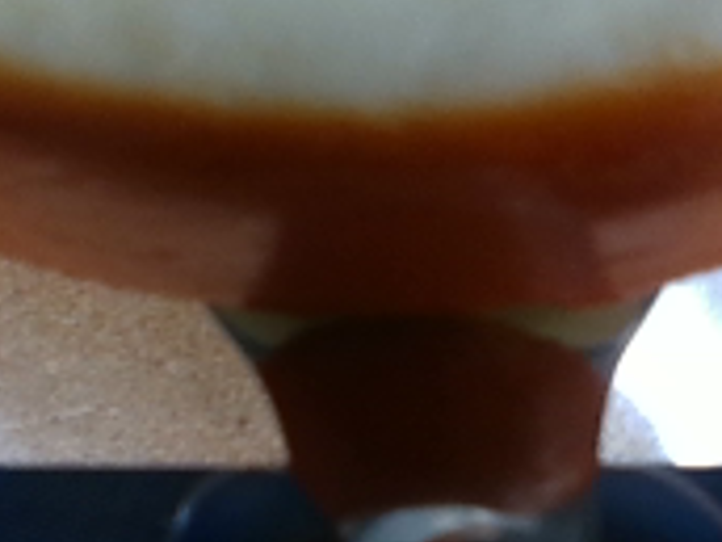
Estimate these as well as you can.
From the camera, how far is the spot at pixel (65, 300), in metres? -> Around 0.264m.
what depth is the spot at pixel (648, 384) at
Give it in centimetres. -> Around 26.7cm.
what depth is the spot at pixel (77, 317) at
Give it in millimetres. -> Around 264mm.
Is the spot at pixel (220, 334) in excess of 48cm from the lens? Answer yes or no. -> No.
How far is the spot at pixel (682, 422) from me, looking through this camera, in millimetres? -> Around 267mm.
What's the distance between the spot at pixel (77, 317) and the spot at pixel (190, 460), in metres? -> Around 0.038m.
